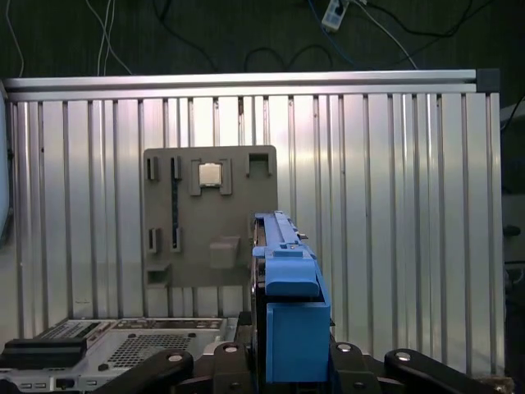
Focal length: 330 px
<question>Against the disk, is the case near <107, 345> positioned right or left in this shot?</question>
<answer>Left</answer>
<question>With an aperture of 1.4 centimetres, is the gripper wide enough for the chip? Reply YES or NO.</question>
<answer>NO</answer>
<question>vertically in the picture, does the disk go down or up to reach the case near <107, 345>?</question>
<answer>Down</answer>
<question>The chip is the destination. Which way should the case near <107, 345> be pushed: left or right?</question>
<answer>Right</answer>
